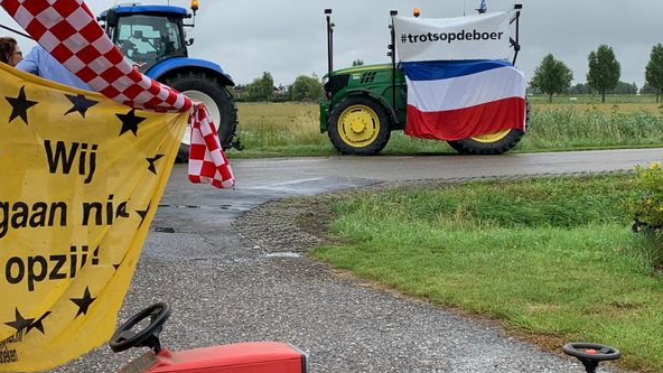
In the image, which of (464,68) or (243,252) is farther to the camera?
(464,68)

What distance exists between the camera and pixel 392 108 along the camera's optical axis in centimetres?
1956

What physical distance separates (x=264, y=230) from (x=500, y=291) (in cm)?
368

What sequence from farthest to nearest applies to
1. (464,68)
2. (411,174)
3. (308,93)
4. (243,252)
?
1. (308,93)
2. (464,68)
3. (411,174)
4. (243,252)

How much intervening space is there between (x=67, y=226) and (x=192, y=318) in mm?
3077

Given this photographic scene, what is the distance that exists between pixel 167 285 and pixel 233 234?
2410mm

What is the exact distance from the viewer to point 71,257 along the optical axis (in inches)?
132

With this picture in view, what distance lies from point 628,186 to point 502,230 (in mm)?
3769

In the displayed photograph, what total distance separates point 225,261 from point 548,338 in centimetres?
342

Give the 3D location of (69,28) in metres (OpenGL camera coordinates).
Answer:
(-0.88, 0.53, -3.15)

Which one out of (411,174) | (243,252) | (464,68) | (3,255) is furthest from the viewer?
(464,68)

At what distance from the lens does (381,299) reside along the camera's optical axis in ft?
22.5

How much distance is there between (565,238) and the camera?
31.0 feet

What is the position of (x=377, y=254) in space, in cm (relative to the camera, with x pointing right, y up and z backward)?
(43, -63, -843)

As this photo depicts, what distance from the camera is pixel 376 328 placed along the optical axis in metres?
6.04

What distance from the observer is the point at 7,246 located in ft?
10.5

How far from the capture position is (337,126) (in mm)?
19696

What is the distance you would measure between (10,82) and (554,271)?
5.50 m

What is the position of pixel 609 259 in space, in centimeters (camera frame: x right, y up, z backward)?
(252, -66, -827)

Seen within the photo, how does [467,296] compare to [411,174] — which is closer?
[467,296]

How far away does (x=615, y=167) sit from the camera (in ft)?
54.3

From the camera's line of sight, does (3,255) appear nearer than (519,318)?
Yes

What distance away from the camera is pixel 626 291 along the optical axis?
7016 mm
